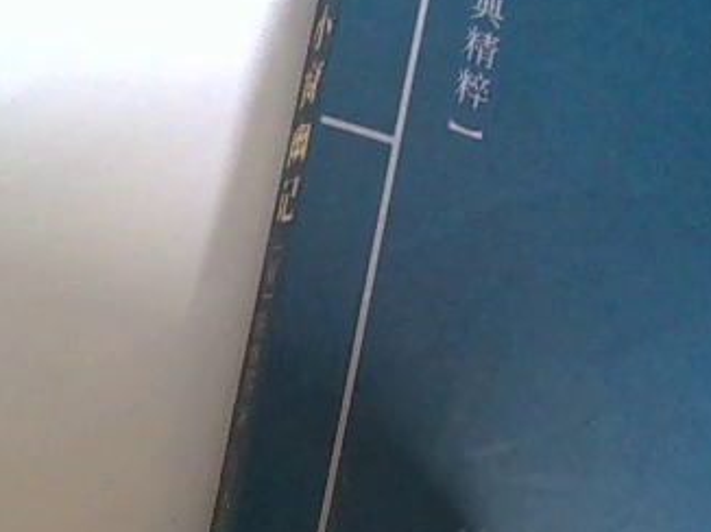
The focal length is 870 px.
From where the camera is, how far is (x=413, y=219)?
9.9 cm

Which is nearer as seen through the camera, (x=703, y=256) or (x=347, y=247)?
(x=347, y=247)

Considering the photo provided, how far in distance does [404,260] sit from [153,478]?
1.46 inches

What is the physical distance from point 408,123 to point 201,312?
1.25 inches

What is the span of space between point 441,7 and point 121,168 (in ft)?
0.135

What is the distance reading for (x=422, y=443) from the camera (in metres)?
0.097

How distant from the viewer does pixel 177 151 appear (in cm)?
9.9

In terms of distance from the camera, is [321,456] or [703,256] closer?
[321,456]

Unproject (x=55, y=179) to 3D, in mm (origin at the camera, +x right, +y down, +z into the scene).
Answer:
(-32, -9, 93)

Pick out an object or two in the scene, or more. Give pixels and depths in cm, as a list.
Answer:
- book [618,356]: 10.9 cm

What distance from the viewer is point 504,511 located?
10.0 cm

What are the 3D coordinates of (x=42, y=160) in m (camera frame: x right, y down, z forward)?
(-0.033, -0.011, 0.092)

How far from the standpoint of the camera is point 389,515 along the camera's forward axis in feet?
0.309

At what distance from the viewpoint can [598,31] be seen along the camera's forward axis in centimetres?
11.1

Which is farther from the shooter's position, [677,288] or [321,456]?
[677,288]

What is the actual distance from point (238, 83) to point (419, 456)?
4.8cm

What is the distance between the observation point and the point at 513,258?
0.104 m

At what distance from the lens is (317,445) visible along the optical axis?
92mm
